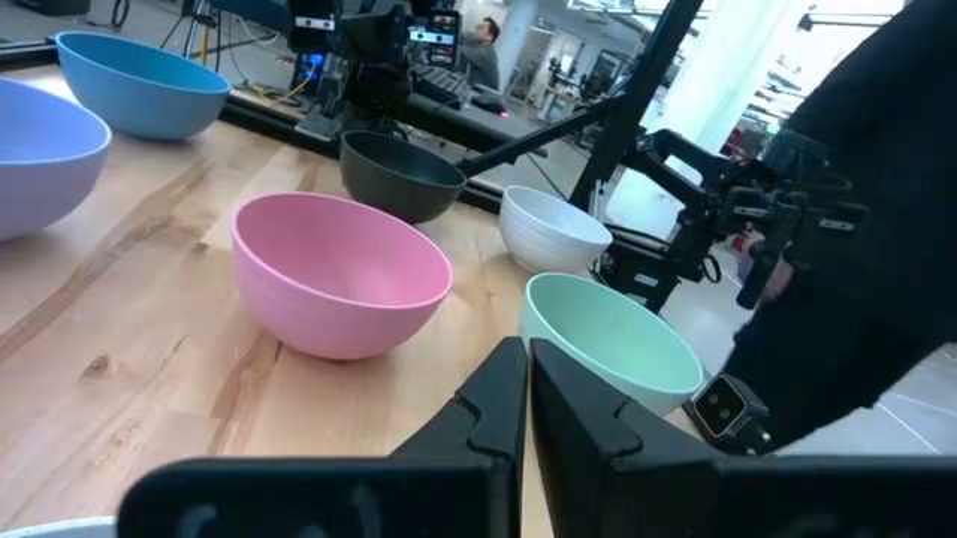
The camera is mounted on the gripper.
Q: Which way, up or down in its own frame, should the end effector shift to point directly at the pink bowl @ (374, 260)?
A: In the gripper's frame, the vertical direction toward the pink bowl @ (374, 260) is down.
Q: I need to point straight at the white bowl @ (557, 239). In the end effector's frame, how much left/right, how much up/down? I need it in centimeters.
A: The gripper should go 5.9 cm right and 7.1 cm down.
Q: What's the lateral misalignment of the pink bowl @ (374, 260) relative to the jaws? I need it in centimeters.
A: I'd say 8.7 cm left.
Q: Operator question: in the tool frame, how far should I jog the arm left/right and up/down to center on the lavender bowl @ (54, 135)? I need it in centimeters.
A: It's 28.6 cm left and 3.4 cm up.
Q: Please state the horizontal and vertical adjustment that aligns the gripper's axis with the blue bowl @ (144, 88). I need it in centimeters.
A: The alignment correction needed for the blue bowl @ (144, 88) in the gripper frame is 28.9 cm left and 6.4 cm up.
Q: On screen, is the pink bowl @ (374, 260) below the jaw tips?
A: No.
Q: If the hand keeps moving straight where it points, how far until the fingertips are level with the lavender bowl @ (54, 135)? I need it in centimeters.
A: Around 22.2 cm forward.
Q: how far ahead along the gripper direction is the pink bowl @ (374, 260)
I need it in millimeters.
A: Around 225 mm forward.
